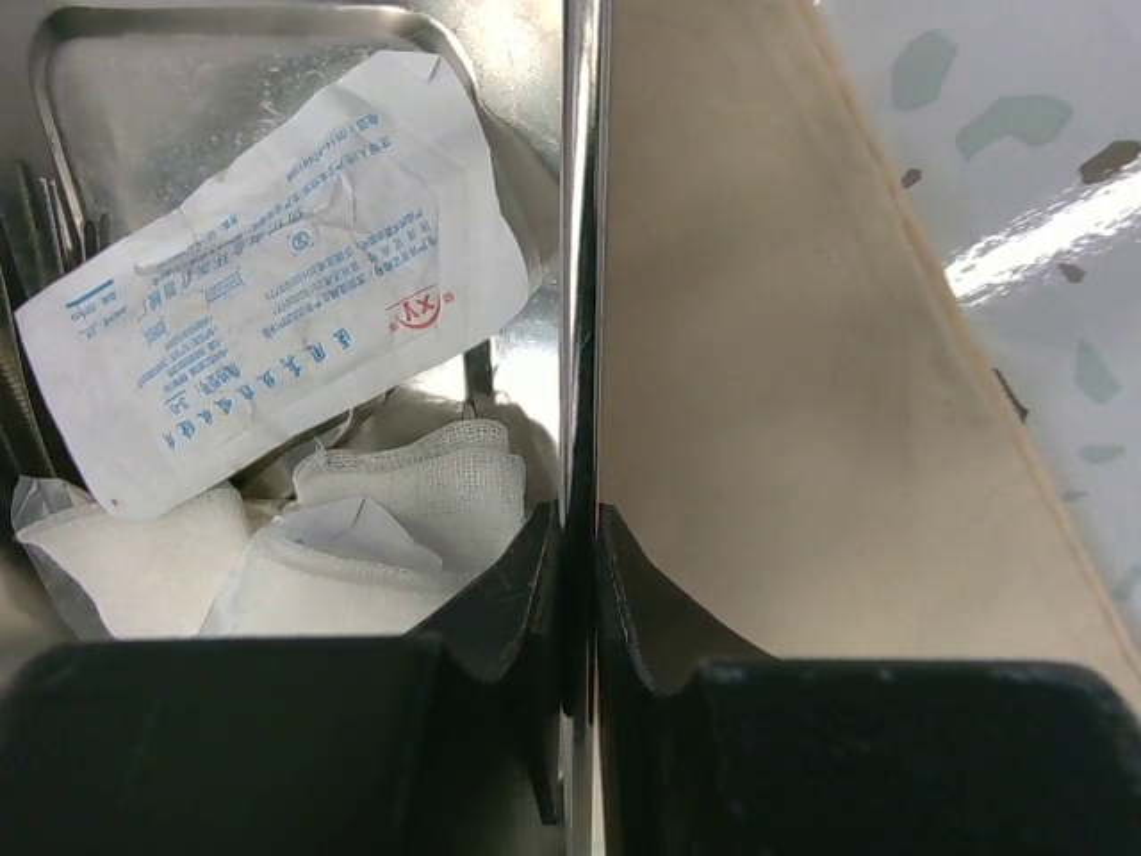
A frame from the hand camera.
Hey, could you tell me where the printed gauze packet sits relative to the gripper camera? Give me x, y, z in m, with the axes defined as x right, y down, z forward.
(-0.043, -0.033, 0.127)
